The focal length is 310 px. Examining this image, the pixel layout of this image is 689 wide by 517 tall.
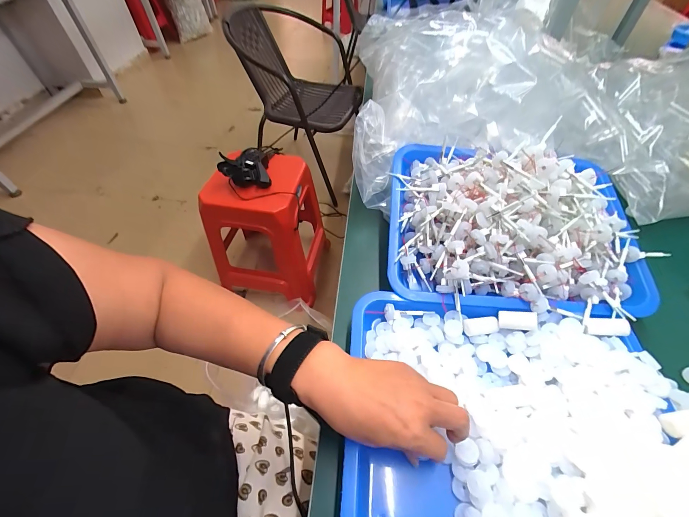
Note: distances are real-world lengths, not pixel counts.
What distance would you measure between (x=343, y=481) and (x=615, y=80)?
0.821 m

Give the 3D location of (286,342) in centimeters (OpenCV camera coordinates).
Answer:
(-5.3, 7.6, 28.3)

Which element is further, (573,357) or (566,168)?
(566,168)

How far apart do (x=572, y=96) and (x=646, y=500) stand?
0.513 metres

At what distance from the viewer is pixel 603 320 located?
365 millimetres

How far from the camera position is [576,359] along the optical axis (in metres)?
0.341

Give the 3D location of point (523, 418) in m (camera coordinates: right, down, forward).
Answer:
(0.179, 0.159, 0.311)

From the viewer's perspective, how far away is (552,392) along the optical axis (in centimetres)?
32.4

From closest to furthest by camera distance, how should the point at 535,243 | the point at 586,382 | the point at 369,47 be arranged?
the point at 586,382 < the point at 535,243 < the point at 369,47

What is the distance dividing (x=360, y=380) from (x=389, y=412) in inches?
1.33

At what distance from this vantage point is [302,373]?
10.39 inches

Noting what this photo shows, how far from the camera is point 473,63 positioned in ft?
1.505

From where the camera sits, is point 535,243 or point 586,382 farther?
point 535,243

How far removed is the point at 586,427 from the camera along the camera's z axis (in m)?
0.299

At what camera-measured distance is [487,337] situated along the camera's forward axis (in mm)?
374

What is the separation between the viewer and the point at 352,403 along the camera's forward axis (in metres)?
0.255

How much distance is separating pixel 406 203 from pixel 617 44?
1147mm

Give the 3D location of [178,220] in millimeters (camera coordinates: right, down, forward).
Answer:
(-924, -212, 1733)

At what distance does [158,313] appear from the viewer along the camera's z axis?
0.302 metres

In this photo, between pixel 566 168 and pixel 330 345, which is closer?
pixel 330 345

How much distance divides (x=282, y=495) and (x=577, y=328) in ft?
1.310

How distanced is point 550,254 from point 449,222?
0.406ft

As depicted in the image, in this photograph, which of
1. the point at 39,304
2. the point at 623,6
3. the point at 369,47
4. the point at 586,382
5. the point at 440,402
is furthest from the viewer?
the point at 623,6
